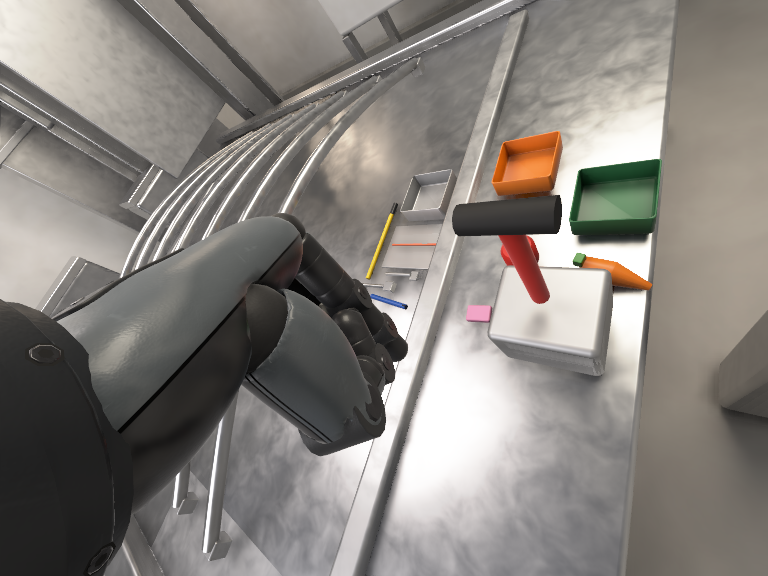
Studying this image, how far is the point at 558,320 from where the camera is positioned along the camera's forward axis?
1.549 feet

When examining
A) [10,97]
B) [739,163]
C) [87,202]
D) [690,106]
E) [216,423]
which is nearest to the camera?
[216,423]

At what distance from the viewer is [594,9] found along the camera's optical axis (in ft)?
2.912

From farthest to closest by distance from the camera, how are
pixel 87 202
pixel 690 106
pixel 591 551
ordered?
pixel 87 202 > pixel 690 106 > pixel 591 551

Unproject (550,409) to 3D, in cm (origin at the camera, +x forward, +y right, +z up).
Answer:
(54.1, 28.4, -20.7)

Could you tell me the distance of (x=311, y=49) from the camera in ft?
9.720

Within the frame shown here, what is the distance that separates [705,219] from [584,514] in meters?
1.220

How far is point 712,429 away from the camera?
35.54 inches

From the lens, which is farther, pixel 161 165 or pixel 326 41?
pixel 326 41

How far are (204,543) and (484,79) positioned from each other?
1.492 m

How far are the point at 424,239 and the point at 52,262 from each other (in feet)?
10.676

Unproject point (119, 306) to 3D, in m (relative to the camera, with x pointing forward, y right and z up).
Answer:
(0.061, -0.051, -0.004)

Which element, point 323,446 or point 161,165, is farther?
point 161,165

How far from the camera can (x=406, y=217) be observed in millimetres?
915

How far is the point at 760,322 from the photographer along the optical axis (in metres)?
0.654

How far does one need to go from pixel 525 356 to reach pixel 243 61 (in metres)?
2.667

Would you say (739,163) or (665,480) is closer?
(665,480)

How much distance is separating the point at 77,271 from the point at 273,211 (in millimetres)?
1357

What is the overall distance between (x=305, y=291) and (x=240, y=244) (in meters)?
0.069

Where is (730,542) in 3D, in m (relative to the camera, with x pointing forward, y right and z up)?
(0.804, 0.879, -0.645)

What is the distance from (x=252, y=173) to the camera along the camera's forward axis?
1.143 m

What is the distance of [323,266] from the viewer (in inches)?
5.48

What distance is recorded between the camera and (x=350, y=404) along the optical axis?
9.8 centimetres
